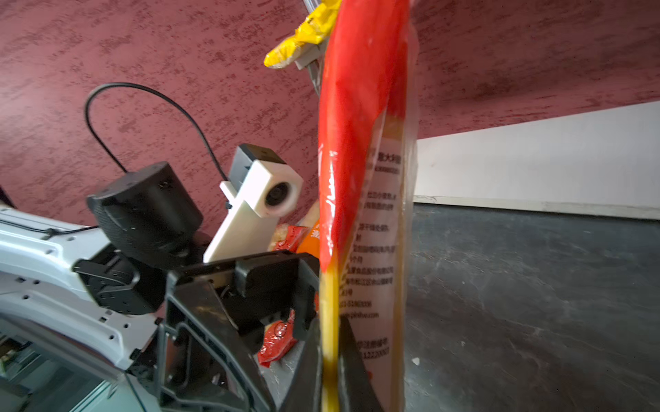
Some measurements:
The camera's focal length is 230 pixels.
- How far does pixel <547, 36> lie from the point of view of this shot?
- 39.0 centimeters
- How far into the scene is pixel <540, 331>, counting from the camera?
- 25.0 centimeters
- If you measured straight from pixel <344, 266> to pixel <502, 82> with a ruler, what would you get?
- 59.7 centimeters
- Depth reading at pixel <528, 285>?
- 28.8 centimeters
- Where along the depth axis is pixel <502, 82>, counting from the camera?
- 48.1 centimeters
